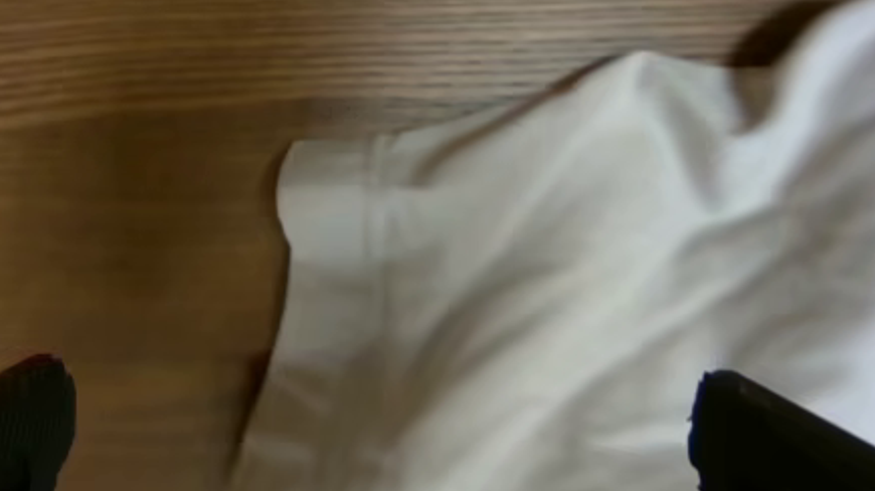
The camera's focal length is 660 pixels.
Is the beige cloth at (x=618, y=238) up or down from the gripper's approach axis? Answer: down
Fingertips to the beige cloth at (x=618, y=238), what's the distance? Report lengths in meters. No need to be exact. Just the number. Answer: 0.15
